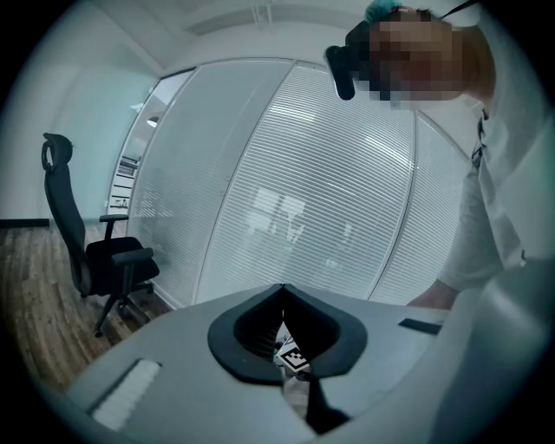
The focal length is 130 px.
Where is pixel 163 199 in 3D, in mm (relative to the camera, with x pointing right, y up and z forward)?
(-938, 180, 859)

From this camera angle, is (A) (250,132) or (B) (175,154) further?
(B) (175,154)

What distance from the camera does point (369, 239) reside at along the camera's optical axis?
696mm

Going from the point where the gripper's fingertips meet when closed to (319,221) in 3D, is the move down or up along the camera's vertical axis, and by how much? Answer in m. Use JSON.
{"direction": "up", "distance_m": 0.050}

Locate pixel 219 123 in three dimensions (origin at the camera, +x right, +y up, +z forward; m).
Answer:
(-0.435, 0.726, 0.792)

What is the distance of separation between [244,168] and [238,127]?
328 millimetres

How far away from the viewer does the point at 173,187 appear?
845mm

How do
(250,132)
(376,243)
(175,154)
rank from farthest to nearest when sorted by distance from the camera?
(175,154), (250,132), (376,243)

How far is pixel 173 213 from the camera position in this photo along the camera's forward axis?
84.6 centimetres

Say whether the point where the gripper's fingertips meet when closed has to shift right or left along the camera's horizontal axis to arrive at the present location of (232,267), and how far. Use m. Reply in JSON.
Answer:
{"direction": "left", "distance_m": 0.304}

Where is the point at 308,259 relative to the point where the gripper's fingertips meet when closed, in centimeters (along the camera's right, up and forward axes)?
(16.8, -17.6, 63.1)

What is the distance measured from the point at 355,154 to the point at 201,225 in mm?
1101

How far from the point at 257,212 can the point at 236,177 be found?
26.8 cm

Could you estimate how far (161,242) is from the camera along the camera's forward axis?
34.27 inches

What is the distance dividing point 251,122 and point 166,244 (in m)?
1.134

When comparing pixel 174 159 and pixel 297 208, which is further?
pixel 174 159

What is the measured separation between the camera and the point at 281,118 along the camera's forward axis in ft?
2.445

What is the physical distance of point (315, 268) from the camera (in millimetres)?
737

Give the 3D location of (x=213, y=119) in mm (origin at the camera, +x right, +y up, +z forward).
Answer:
(-499, 788, 799)

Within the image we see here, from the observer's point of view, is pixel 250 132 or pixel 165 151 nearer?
pixel 250 132

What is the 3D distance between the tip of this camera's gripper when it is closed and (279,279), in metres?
0.722

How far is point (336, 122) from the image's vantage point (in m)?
0.705

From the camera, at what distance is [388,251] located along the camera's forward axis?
26.71 inches

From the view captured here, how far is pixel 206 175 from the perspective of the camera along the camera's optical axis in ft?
2.637

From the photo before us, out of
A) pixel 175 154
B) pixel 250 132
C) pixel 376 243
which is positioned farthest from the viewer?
pixel 175 154

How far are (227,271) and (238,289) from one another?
0.139 m

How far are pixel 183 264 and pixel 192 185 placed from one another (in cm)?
59.7
